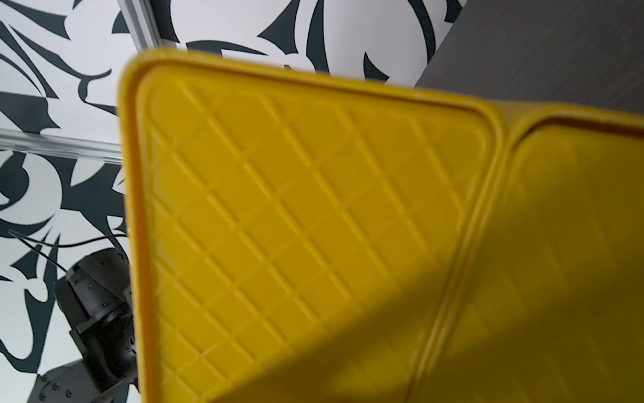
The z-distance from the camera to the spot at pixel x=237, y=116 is 0.063m.
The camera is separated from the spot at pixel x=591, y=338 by 0.081m.
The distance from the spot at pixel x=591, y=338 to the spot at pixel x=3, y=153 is 1.042m.
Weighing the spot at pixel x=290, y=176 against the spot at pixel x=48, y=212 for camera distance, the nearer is the spot at pixel x=290, y=176.
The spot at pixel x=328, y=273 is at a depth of 0.074m.
